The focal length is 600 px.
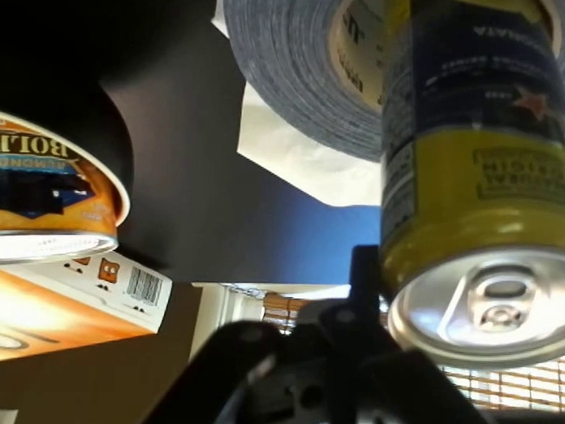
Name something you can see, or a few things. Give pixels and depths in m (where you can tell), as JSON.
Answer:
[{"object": "masking tape", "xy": [294, 16], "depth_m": 0.209}, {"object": "white napkin", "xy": [309, 147]}, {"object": "yellow can", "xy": [504, 179], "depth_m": 0.130}, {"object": "almond can", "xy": [9, 179], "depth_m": 0.265}]

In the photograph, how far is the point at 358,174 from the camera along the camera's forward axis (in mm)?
362

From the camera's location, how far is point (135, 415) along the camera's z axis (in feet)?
3.87

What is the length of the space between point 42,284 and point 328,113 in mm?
304

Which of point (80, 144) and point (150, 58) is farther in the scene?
point (150, 58)

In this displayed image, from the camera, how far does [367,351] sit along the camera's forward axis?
4.29 inches

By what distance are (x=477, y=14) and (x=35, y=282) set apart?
1.287 feet

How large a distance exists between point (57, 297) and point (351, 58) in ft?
1.12

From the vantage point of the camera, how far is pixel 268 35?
21.8cm

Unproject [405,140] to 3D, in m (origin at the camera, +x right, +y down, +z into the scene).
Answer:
(0.032, -0.019, 0.154)

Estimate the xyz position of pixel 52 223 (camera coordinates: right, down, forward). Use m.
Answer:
(-0.095, 0.005, 0.269)

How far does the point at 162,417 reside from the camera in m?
0.10

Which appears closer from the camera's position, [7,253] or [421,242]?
[421,242]

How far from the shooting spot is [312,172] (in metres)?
0.36

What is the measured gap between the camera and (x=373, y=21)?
0.735ft

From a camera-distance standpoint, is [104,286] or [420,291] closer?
[420,291]

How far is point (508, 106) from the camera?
143mm

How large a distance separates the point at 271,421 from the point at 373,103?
0.16 meters
